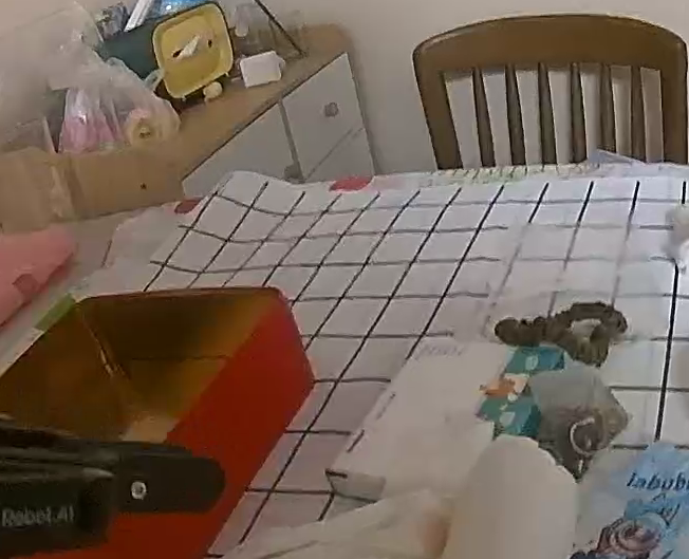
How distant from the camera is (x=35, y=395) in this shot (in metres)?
0.495

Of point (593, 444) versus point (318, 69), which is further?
point (318, 69)

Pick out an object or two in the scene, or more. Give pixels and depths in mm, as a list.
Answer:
- white box (417,431): 372 mm
- cluttered side cabinet (206,125): 1036 mm
- Labubu pouch (660,537): 280 mm
- wooden chair (555,88): 1235 mm

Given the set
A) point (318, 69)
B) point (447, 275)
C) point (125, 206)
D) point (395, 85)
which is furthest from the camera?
point (395, 85)

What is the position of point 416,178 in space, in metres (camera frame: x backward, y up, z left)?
(-0.727, 0.095, -0.065)

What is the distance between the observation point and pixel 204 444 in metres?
0.378

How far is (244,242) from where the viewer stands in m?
0.690

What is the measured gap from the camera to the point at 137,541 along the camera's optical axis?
0.336 metres

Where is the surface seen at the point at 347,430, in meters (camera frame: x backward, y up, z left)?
(-0.425, -0.082, -0.001)

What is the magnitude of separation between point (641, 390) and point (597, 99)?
2.927 feet

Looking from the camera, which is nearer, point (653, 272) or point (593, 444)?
point (593, 444)

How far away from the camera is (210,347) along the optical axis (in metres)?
0.512

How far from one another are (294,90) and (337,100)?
15.3 cm

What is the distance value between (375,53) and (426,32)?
100 millimetres

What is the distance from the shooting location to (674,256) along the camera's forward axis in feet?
1.626

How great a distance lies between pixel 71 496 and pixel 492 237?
1.469ft

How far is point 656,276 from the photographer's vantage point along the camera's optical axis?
0.482 meters

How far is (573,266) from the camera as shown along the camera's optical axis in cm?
51.5
